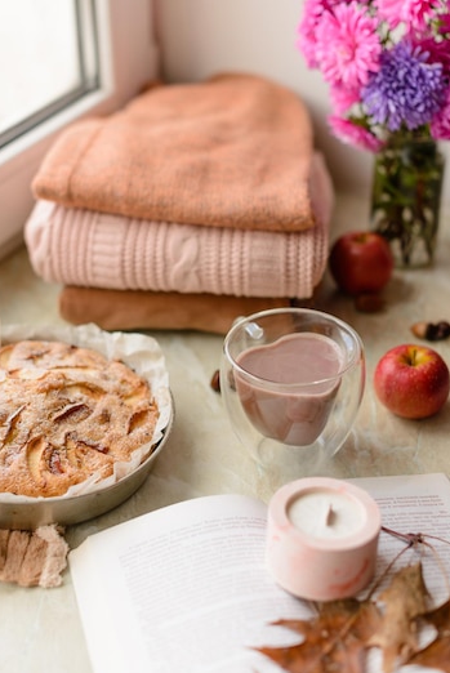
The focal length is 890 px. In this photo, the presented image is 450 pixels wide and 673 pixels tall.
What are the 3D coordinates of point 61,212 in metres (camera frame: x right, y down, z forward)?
(-0.19, -0.14, 1.00)

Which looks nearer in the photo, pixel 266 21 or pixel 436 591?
pixel 436 591

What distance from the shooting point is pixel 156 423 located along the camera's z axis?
83 centimetres

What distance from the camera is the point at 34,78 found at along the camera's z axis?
4.00 ft

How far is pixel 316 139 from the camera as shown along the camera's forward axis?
1.30 meters

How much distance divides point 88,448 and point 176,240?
280 millimetres

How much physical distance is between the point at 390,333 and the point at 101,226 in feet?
1.16

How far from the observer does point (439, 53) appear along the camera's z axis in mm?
940

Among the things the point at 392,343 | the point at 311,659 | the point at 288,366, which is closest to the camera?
the point at 311,659

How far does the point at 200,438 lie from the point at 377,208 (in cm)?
40

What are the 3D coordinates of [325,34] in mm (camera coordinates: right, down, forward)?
(109, -328, 963)

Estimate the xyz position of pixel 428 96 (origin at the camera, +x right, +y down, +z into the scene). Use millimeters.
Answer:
(214, -253, 937)

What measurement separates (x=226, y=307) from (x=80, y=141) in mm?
267

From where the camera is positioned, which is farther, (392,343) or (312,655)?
(392,343)

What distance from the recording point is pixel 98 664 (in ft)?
2.17

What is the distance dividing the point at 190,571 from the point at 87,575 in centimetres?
9

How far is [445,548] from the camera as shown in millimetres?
749

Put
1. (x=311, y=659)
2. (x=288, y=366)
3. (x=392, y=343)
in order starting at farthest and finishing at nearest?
(x=392, y=343) → (x=288, y=366) → (x=311, y=659)

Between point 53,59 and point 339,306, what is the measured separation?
21.2 inches

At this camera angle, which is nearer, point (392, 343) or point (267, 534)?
point (267, 534)

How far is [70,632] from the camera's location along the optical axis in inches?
27.3

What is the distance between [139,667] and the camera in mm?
652

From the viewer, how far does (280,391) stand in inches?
30.4
